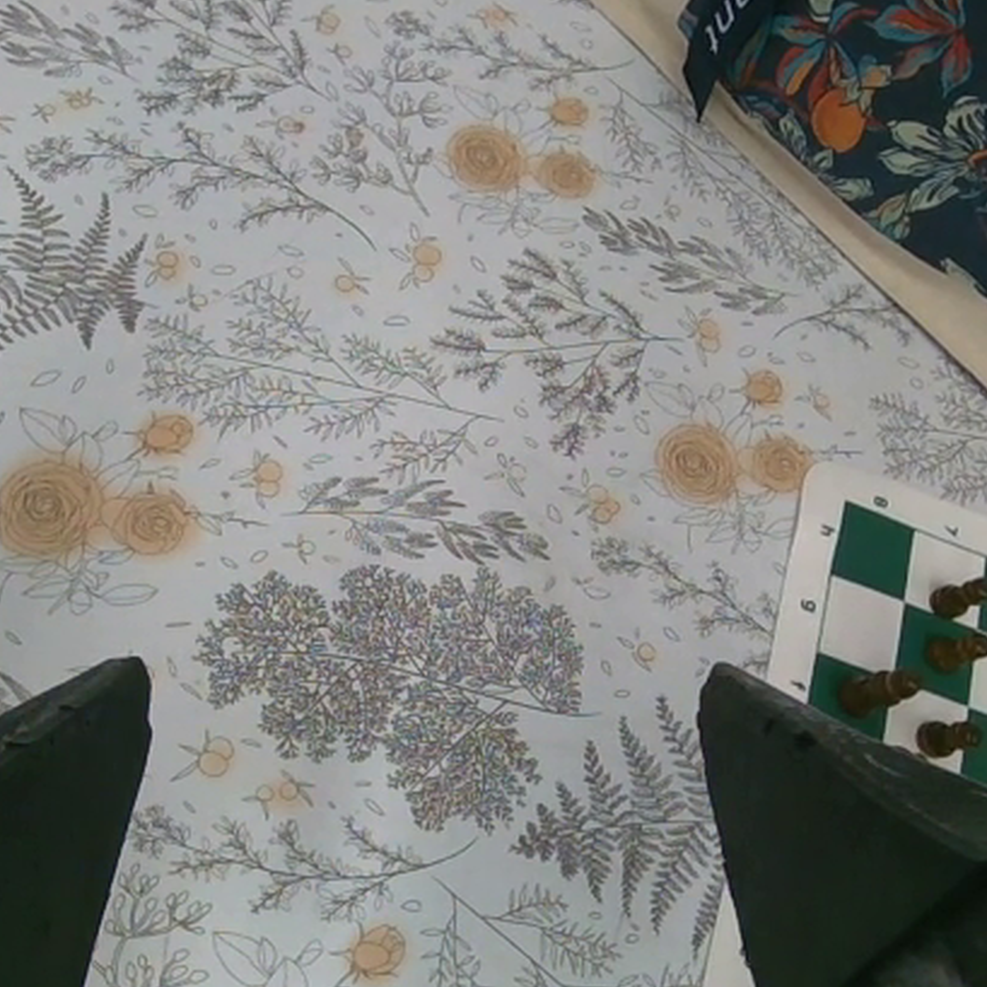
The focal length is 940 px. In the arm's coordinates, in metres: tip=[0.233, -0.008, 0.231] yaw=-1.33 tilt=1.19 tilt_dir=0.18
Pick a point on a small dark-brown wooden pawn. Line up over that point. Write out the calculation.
Small dark-brown wooden pawn: pixel (886, 688)
Where the gripper would land: (332, 788)
Error right in the image ≈ 0.219 m
Error up in the image ≈ 0.041 m
Image right, in the arm's axes = (cos(yaw), sin(yaw)) = (cos(-1.33), sin(-1.33)) = (0.238, -0.971)
Image up, in the arm's axes = (-sin(yaw), cos(yaw)) = (0.971, 0.238)
Move = error right * image right + error up * image up = 0.219 * (0.238, -0.971) + 0.041 * (0.971, 0.238) = (0.092, -0.203) m
New position = tip + move = (0.233, -0.008) + (0.092, -0.203) = (0.325, -0.211) m
Length of the move = sqrt(0.092^2 + (-0.203)^2) = 0.223 m
Lined up already (within 0.02 m)? 0.223 >= 0.02, so no
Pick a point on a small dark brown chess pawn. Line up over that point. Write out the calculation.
Small dark brown chess pawn: pixel (949, 652)
Where the gripper would land: (332, 788)
Error right in the image ≈ 0.267 m
Error up in the image ≈ 0.062 m
Image right, in the arm's axes = (cos(yaw), sin(yaw)) = (cos(-1.33), sin(-1.33)) = (0.238, -0.971)
Image up, in the arm's axes = (-sin(yaw), cos(yaw)) = (0.971, 0.238)
Move = error right * image right + error up * image up = 0.267 * (0.238, -0.971) + 0.062 * (0.971, 0.238) = (0.124, -0.245) m
New position = tip + move = (0.233, -0.008) + (0.124, -0.245) = (0.357, -0.253) m
Length of the move = sqrt(0.124^2 + (-0.245)^2) = 0.275 m
Lined up already (within 0.02 m)? 0.275 >= 0.02, so no
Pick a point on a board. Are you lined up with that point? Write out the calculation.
Board: pixel (874, 544)
Where the gripper would land: (332, 788)
Error right in the image ≈ 0.243 m
Error up in the image ≈ 0.114 m
Image right, in the arm's axes = (cos(yaw), sin(yaw)) = (cos(-1.33), sin(-1.33)) = (0.238, -0.971)
Image up, in the arm's axes = (-sin(yaw), cos(yaw)) = (0.971, 0.238)
Move = error right * image right + error up * image up = 0.243 * (0.238, -0.971) + 0.114 * (0.971, 0.238) = (0.169, -0.209) m
New position = tip + move = (0.233, -0.008) + (0.169, -0.209) = (0.402, -0.217) m
Length of the move = sqrt(0.169^2 + (-0.209)^2) = 0.269 m
Lined up (within 0.02 m)? 0.269 >= 0.02, so no
